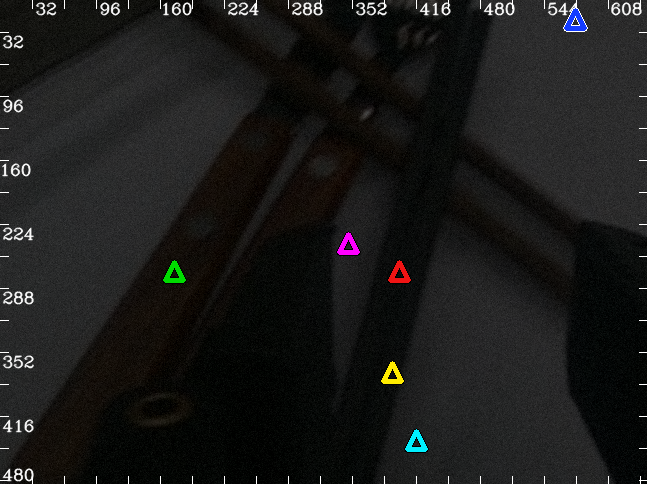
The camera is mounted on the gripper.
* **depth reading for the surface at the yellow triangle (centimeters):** 15.6
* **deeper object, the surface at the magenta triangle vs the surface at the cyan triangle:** surface at the magenta triangle
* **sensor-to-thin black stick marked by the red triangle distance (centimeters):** 16.6
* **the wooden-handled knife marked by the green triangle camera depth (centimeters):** 16.1
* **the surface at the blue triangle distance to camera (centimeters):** 23.1
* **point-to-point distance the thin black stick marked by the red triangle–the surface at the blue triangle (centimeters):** 11.9
